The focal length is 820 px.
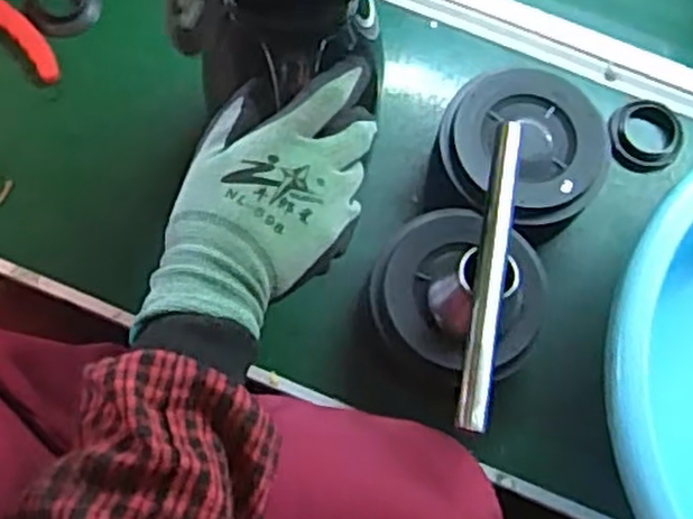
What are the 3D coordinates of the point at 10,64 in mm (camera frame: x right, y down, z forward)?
(-275, -160, 661)

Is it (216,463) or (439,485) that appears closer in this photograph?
(216,463)

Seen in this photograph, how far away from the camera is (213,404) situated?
0.360 meters

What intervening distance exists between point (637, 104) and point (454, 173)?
0.192 metres

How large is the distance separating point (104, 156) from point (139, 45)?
0.107 m

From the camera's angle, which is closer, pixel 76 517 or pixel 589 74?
pixel 76 517

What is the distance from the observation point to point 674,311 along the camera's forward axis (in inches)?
24.54

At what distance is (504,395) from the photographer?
0.613m

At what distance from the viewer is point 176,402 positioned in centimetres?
35.3

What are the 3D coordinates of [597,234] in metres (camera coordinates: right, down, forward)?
(0.196, -0.019, 0.641)

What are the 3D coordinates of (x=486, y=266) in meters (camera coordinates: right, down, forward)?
(0.087, 0.004, 0.507)

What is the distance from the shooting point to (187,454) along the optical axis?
34.0 cm

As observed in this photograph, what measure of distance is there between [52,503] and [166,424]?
54 millimetres

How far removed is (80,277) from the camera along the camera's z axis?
0.619 metres

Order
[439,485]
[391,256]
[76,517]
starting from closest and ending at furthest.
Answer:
[76,517] → [439,485] → [391,256]

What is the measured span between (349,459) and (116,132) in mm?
323

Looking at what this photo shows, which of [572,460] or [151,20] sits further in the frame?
[151,20]

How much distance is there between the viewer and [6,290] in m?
0.669

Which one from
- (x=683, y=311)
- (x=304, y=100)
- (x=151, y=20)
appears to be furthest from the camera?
(x=151, y=20)

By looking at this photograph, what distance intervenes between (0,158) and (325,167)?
322mm

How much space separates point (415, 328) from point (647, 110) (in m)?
0.290

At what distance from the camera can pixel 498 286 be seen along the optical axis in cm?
50.0

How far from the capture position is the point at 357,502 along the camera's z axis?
0.484 meters
